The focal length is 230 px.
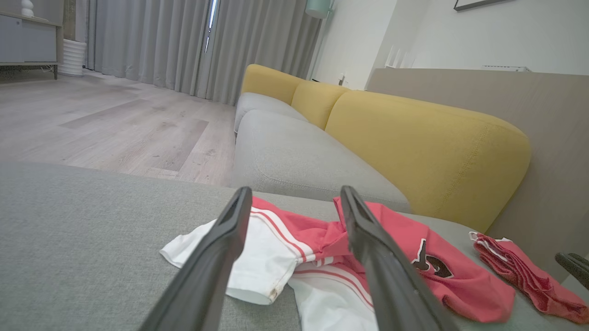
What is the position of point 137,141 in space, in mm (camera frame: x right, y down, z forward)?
(-929, -200, 1322)

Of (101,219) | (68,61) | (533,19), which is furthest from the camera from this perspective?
(68,61)

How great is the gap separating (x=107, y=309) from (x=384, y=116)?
1131 mm

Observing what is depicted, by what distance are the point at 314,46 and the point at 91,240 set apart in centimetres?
378.4

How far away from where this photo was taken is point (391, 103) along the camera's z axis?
1.078 metres

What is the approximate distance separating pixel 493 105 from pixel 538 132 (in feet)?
0.710

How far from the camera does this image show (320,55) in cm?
309.2

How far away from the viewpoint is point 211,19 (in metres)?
2.971

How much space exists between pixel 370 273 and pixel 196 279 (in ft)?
0.177

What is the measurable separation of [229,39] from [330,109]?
230.7 centimetres

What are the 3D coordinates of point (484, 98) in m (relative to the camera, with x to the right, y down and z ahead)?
(0.822, -0.331, 0.935)

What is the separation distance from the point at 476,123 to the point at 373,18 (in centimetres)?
172.9

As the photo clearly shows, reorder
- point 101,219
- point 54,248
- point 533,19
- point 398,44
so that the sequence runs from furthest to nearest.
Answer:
point 398,44
point 533,19
point 101,219
point 54,248

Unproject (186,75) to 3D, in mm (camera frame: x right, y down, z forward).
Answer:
(-1522, -1414, 3161)

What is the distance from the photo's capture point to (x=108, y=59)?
2.879 metres

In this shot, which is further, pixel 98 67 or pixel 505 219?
pixel 98 67

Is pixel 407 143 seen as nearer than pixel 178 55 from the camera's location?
Yes

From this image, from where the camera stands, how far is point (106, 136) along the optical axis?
4.151ft

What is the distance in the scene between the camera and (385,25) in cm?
171.8

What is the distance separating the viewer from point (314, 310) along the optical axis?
196mm

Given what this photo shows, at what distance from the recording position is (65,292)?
161 millimetres

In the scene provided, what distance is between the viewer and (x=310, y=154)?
2.555 feet

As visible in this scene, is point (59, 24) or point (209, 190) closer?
point (209, 190)
